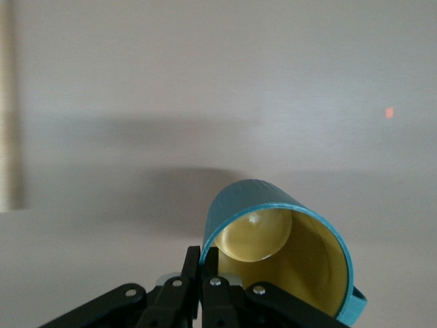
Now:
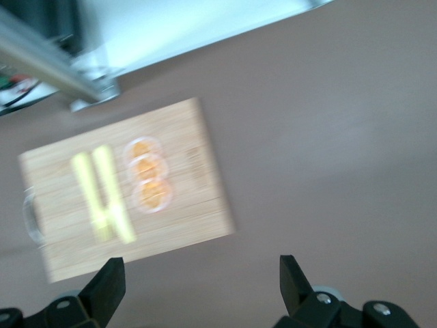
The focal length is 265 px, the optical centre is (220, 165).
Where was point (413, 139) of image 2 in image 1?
[307, 171]
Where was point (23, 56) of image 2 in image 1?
out of view
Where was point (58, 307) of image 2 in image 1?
on the gripper
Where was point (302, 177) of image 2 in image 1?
[137, 168]
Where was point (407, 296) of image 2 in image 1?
out of view
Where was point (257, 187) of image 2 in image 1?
[69, 159]
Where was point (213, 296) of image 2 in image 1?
out of view
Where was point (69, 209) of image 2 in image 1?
out of view
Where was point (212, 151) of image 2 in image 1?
[16, 82]
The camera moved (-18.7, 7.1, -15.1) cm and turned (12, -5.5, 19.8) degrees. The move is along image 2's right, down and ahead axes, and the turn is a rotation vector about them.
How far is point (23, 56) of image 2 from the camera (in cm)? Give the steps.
Same point in image 1: out of view, so can't triangulate
Estimated depth: about 28.8 cm
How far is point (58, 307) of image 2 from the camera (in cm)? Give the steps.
Same point in image 1: it moves with the camera, so can't triangulate
Estimated depth: about 10.1 cm
